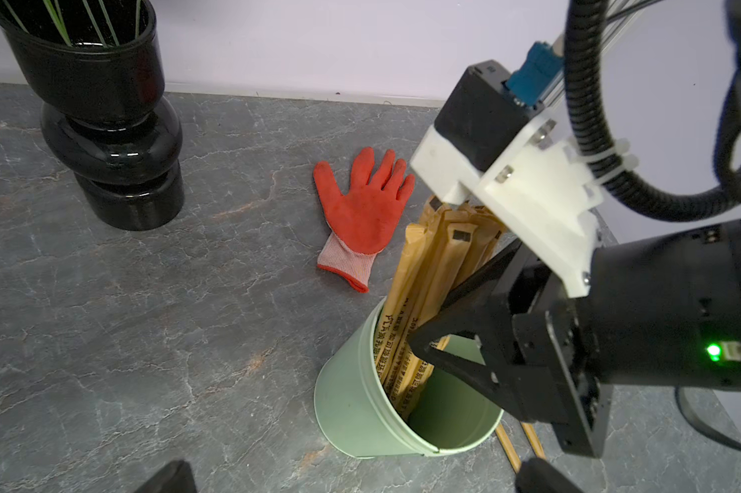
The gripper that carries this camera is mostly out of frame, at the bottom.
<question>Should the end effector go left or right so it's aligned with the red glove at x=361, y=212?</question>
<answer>Right.</answer>
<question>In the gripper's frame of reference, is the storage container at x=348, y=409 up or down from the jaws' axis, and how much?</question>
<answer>Down: 0.097 meters.</answer>
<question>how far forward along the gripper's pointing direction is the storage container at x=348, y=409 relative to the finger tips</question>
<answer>Approximately 0.121 meters.</answer>
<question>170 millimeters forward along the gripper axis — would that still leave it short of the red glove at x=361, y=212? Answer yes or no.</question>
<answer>Yes.</answer>
